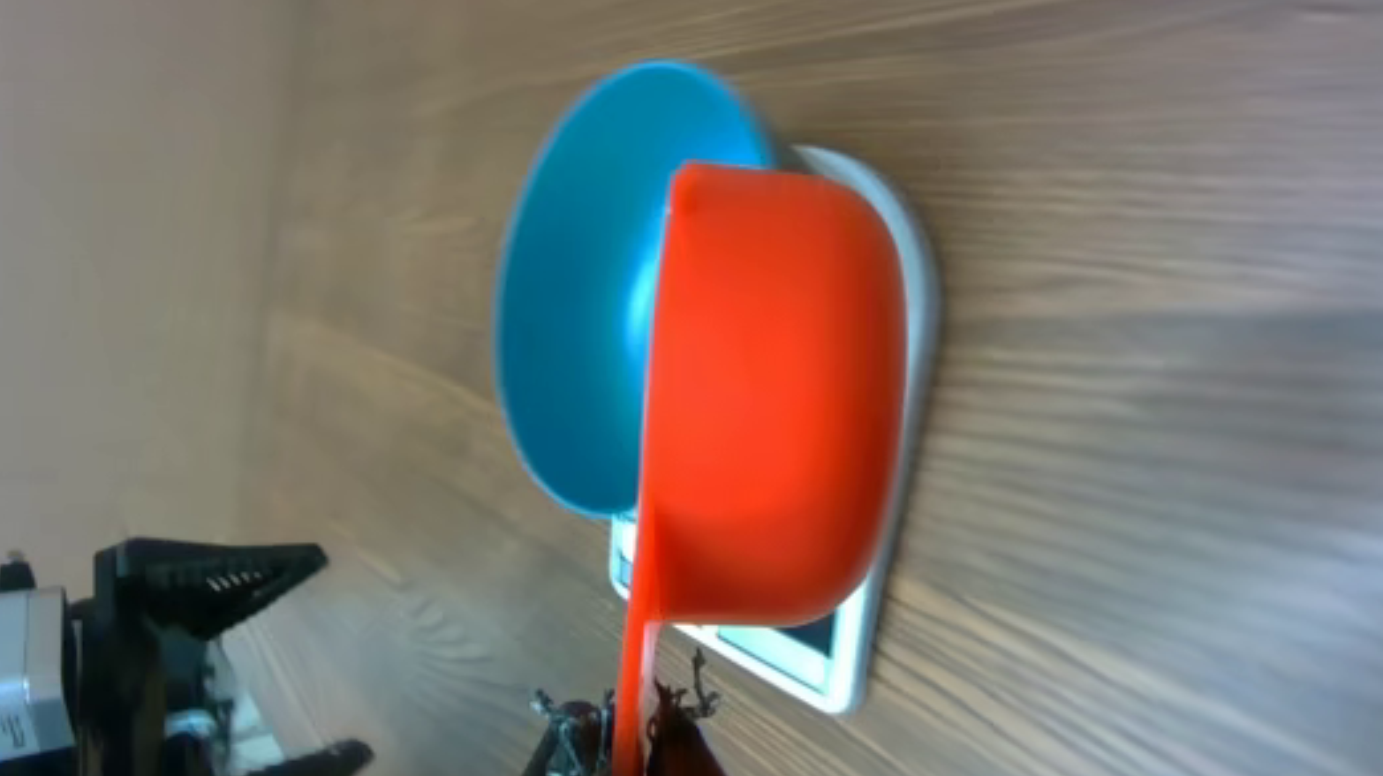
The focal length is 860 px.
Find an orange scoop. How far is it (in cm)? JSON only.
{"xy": [780, 329], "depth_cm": 8.8}
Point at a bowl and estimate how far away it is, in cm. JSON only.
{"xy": [663, 117], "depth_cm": 33.4}
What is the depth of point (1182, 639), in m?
0.259
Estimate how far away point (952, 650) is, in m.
0.315
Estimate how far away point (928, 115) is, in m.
0.339
